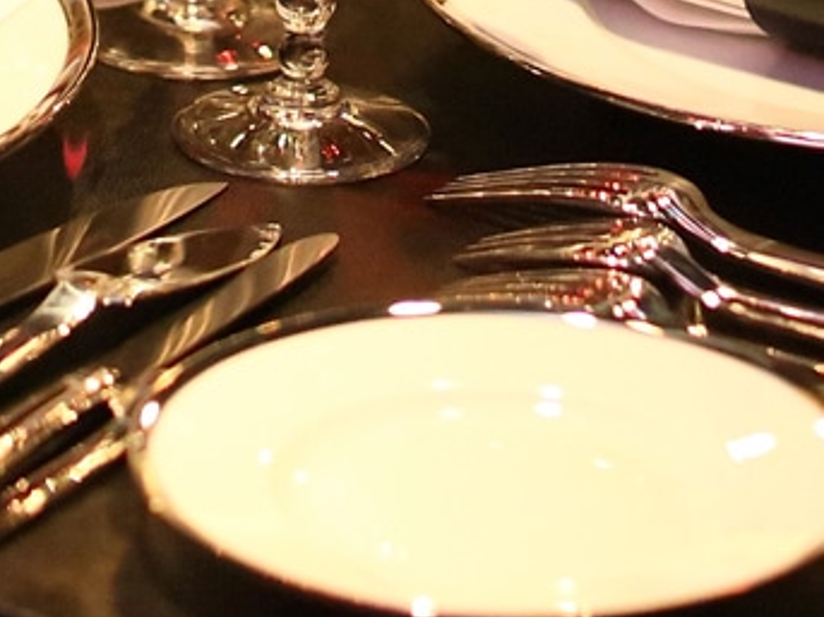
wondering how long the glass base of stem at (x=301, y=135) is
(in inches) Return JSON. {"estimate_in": 3.0}
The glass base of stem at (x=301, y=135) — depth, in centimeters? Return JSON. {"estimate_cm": 112.6}
